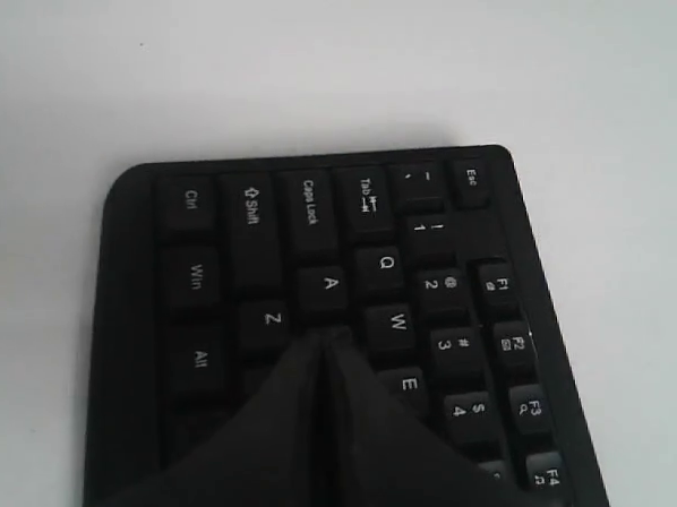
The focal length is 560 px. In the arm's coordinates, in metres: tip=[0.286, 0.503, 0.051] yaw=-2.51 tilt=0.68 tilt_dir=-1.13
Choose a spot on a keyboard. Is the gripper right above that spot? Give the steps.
Keyboard: pixel (406, 248)
Going straight down, the gripper lands at: (287, 411)
Error right in the image ~ 0.035 m
Error up in the image ~ 0.050 m
Image right, in the arm's axes = (cos(yaw), sin(yaw)) = (cos(-2.51), sin(-2.51)) = (-0.807, -0.590)
Image up, in the arm's axes = (-sin(yaw), cos(yaw)) = (0.590, -0.807)
Move = error right * image right + error up * image up = 0.035 * (-0.807, -0.590) + 0.050 * (0.590, -0.807) = (0.001, -0.061) m
New position = tip + move = (0.286, 0.503) + (0.001, -0.061) = (0.287, 0.442) m
Distance to move = sqrt(0.001**2 + (-0.061)**2) = 0.061 m
Lined up (within 0.02 m)? 0.061 >= 0.02, so no
